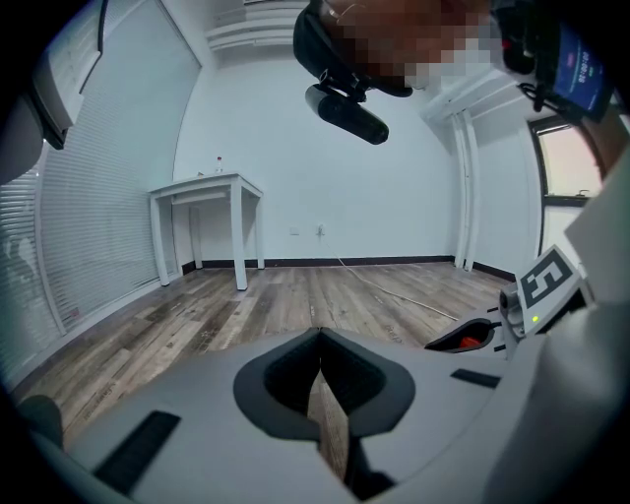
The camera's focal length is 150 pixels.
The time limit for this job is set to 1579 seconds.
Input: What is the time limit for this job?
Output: The time limit is 1579 seconds.
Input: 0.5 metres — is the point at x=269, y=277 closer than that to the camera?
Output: no
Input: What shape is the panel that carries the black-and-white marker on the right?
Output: Square or nearly square
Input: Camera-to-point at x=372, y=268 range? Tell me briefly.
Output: About 1.47 metres.
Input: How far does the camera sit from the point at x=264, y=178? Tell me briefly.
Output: About 1.30 metres.
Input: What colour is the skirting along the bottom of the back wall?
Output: The skirting is black.
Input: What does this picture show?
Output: A fisheye view from a gripper shows a mostly empty room with a table by a glass partition, a wood-look floor, and a person's blurred face at the top.
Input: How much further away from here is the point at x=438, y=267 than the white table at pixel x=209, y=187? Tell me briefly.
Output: The gap is 0.68 metres.
